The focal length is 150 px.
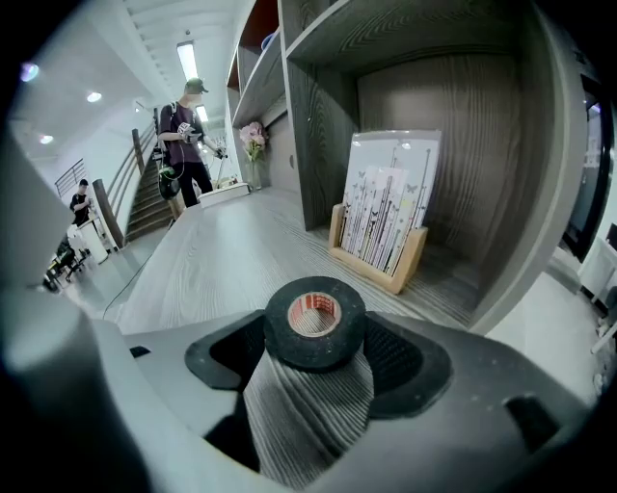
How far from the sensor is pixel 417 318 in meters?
0.098

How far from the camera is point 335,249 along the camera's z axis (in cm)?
17.8

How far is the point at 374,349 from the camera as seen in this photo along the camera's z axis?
0.069 meters

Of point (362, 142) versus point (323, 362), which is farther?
point (362, 142)

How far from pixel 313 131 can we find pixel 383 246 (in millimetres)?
184

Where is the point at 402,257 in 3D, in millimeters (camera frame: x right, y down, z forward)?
(75, 13, 112)

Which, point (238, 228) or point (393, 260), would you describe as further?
point (238, 228)

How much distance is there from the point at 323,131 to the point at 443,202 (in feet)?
0.656

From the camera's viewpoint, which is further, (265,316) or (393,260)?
(393,260)

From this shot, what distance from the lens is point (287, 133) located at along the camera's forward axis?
0.417 metres

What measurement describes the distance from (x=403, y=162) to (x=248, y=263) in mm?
206

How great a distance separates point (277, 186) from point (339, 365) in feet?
2.254

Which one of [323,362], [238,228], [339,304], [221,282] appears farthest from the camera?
[238,228]

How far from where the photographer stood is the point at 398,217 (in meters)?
0.116

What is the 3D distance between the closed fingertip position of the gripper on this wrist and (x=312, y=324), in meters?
0.017

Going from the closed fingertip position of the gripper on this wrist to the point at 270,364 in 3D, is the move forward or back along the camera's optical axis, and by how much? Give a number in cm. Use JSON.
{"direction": "back", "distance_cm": 2.5}

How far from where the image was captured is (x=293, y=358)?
7.6cm

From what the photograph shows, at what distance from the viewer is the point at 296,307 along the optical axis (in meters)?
0.116

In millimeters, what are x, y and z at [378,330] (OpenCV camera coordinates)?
(36, 48, 69)

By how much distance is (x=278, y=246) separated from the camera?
0.214 m

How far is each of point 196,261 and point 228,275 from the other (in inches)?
3.48

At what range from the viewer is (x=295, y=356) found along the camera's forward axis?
7.7 centimetres

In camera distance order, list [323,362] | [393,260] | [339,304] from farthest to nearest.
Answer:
[393,260] > [339,304] > [323,362]

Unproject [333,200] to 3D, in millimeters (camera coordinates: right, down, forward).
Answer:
(35, -75, 251)

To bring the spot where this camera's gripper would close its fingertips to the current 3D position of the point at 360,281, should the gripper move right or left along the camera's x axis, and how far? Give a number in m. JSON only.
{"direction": "right", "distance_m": 0.054}

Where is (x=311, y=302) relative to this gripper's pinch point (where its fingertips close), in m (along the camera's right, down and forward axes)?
(0.006, -0.003, 0.008)

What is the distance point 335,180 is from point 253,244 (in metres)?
0.175
